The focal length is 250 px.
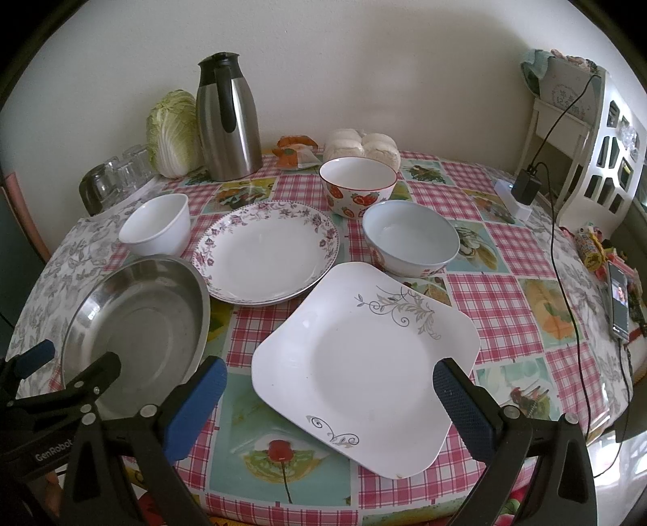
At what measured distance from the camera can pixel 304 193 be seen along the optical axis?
40.2 cm

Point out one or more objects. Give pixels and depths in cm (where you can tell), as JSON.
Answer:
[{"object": "square white plate", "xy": [364, 364], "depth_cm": 21.4}, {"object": "strawberry bowl", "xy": [358, 186]}, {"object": "charger cable", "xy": [554, 255]}, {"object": "round floral plate", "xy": [267, 251], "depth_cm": 30.8}, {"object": "pale blue bowl", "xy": [411, 239], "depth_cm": 28.9}, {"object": "white shelf", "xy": [608, 185]}]

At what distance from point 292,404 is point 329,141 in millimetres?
461

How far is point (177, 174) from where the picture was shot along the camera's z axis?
45.4cm

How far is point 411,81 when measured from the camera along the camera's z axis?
43.4 cm

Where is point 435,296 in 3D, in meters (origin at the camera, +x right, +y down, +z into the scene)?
(0.125, 0.013, 0.270)

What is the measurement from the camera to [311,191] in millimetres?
405

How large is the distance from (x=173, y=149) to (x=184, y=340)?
42.7cm

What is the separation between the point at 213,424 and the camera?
0.579 ft

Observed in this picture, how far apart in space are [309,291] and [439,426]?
0.187 meters

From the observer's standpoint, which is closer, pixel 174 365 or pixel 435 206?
pixel 174 365

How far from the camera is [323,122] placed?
53.1 cm

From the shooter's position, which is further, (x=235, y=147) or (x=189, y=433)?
(x=235, y=147)

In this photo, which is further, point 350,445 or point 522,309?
point 522,309

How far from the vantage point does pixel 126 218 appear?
38.9cm

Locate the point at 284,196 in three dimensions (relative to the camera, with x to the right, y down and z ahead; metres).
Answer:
(-0.073, -0.149, 0.396)

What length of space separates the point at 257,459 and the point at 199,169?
606 mm

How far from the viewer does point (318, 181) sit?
42.7 cm
